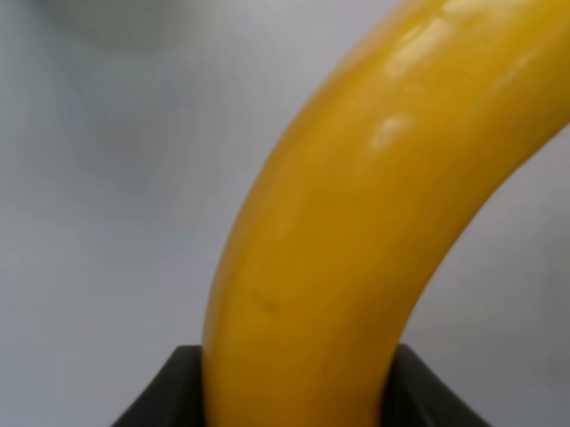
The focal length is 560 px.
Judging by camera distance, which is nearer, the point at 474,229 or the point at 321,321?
the point at 321,321

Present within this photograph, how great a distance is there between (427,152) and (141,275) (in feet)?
0.48

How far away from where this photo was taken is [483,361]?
0.22 m

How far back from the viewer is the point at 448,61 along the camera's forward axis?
74 millimetres

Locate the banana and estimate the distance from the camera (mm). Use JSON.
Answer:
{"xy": [327, 223], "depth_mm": 77}

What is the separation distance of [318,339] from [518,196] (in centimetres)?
15.9

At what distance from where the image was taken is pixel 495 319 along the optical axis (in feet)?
0.71

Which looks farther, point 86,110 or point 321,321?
point 86,110

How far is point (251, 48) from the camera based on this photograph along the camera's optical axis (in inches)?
7.88

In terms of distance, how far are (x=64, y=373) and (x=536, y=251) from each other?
179mm

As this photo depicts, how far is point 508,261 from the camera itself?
0.22 metres

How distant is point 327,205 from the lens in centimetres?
7.7

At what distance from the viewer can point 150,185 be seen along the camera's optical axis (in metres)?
0.20

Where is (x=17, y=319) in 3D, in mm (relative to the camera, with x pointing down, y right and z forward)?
(37, -93, 197)

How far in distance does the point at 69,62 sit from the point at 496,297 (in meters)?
0.18

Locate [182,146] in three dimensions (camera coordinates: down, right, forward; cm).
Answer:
(-2.4, -3.6, 20.0)

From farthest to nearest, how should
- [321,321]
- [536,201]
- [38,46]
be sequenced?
[536,201], [38,46], [321,321]

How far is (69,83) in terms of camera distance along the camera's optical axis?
194 mm
